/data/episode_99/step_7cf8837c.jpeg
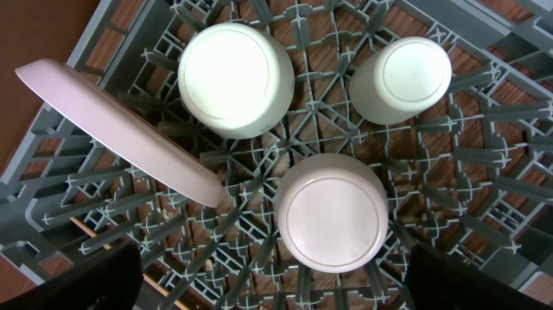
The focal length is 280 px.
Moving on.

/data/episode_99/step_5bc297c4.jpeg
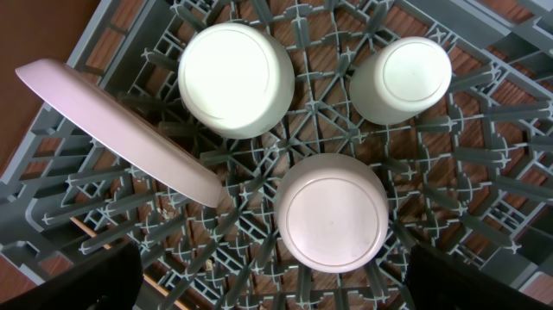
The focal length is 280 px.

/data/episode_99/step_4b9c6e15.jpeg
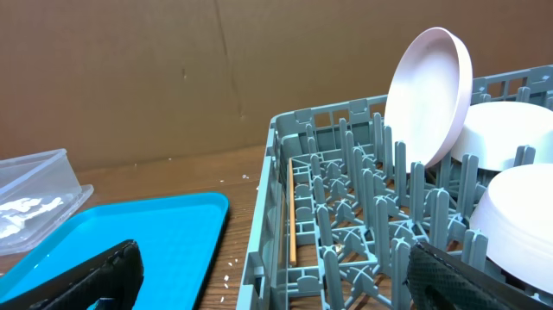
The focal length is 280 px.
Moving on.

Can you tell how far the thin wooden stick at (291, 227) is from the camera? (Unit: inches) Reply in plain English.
That's 13.5 inches.
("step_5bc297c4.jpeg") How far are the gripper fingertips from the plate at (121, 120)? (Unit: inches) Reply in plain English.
It's 5.3 inches.
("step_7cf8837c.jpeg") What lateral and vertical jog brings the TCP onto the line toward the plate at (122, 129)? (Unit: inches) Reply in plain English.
You'd go 3.7 inches to the left and 0.5 inches up.
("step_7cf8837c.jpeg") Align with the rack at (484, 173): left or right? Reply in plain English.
That's right.
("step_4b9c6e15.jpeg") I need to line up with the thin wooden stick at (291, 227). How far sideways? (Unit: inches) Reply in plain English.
0.8 inches to the right, more or less.
